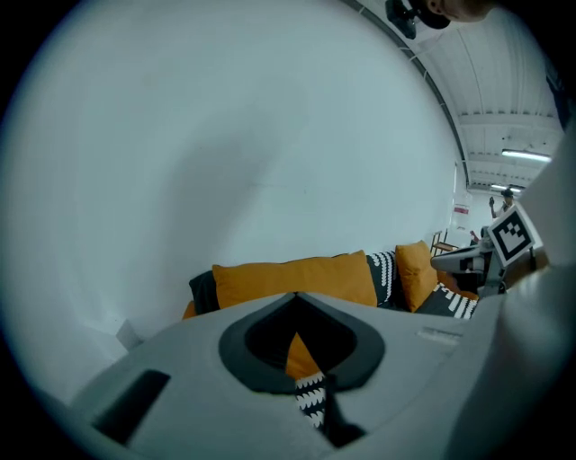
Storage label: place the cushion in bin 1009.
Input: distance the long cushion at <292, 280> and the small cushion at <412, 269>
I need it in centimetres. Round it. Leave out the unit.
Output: 71
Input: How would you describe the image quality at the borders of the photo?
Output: The borders are darkened and the view is strongly curved, as is typical of a fisheye lens.
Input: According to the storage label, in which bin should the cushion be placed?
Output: The cushion should be placed in bin 1009.
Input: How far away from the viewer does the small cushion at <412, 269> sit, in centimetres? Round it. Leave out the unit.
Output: 58
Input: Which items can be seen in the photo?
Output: The photo shows mustard-coloured cushions, black-and-white patterned textiles, a pale wall, a square black-and-white marker, ceiling lights and parts of a grey gripper.
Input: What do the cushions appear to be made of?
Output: The cushions appear to be made of fabric.
